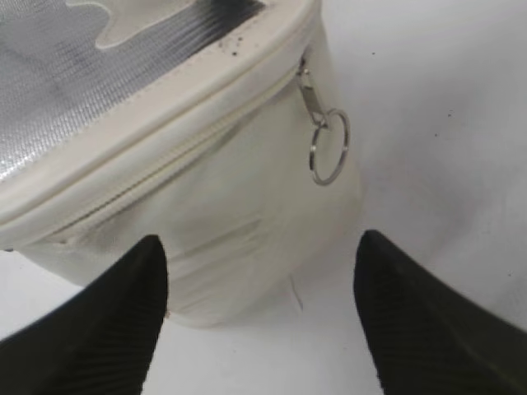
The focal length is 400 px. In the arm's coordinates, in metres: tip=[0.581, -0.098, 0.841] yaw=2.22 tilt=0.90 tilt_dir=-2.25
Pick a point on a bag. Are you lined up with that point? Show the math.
Bag: pixel (179, 123)
Where the gripper would land if lowered vertically: (300, 298)
Offset right in the picture: about -0.009 m
Offset up in the picture: about 0.027 m
Picture right, in the arm's axes = (cos(yaw), sin(yaw)) = (cos(2.22), sin(2.22)) = (-0.605, 0.797)
Picture up, in the arm's axes = (-sin(yaw), cos(yaw)) = (-0.797, -0.605)
Move = offset right * picture right + offset up * picture up = -0.009 * (-0.605, 0.797) + 0.027 * (-0.797, -0.605) = (-0.016, -0.024) m
Target = tip + move = (0.581, -0.098) + (-0.016, -0.024) = (0.565, -0.122) m
Distance to move = sqrt((-0.016)^2 + (-0.024)^2) = 0.029 m
Lined up (within 0.02 m)? 0.029 >= 0.02, so no
